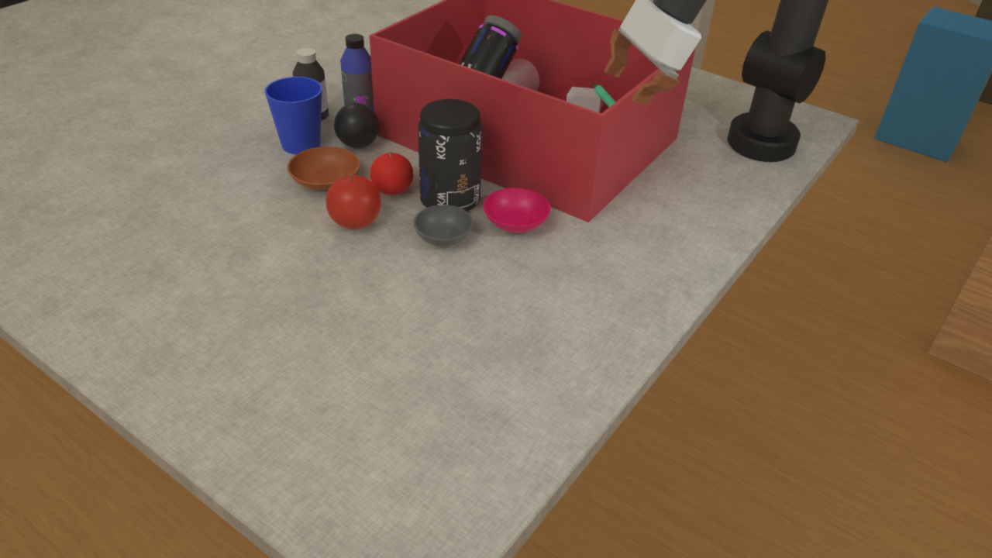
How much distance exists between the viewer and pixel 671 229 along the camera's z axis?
1.14 metres

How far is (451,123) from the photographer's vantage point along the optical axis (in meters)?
1.06

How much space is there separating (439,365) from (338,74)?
0.76 m

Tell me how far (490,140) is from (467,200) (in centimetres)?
10.4

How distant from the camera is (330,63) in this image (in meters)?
1.50

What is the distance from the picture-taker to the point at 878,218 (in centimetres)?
269.5

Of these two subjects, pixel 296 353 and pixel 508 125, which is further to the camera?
pixel 508 125

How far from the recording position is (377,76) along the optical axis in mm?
1237

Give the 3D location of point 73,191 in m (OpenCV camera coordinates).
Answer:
(-0.612, -0.127, 1.158)

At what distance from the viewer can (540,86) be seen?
143.8 centimetres

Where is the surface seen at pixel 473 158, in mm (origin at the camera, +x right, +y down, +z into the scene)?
(-31, -165, 1096)

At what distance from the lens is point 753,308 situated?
2323mm

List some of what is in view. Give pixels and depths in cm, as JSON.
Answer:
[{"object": "jar", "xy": [449, 153], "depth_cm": 107.5}, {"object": "bowl", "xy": [442, 225], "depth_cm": 112.0}]

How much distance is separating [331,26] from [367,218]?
72.0cm

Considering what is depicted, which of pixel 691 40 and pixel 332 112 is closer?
pixel 691 40

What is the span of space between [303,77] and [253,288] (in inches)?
15.97

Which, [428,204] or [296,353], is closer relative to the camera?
[296,353]

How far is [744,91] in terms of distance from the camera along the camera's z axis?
148.2 cm
